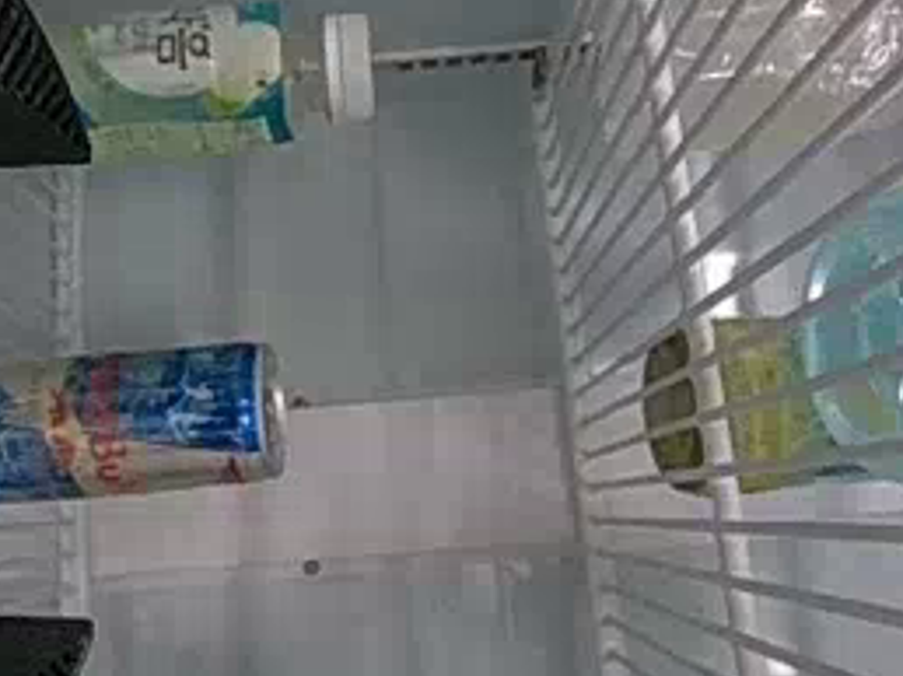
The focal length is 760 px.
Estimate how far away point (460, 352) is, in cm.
43.6
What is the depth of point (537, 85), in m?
0.43
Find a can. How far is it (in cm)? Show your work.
Position in the image: (110, 425)
Endpoints: (83, 360), (94, 496)
Size in pixels = √((94 - 83)² + (496 - 360)²) = 136 px
True size ≈ 4.8 cm
Depth = focal length · true size / size in pixels = 760 · 4.8 / 136 = 26.8 cm
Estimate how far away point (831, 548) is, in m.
0.42
